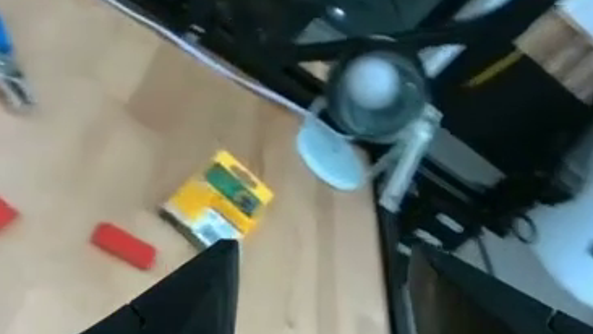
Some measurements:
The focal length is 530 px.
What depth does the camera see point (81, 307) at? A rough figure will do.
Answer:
35 cm.
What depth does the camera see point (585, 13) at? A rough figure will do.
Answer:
323 cm.
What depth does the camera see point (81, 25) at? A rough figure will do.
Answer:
55 cm.
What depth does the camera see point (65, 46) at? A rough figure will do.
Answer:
51 cm.
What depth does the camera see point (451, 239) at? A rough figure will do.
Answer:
87 cm.
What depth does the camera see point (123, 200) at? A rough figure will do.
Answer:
44 cm.
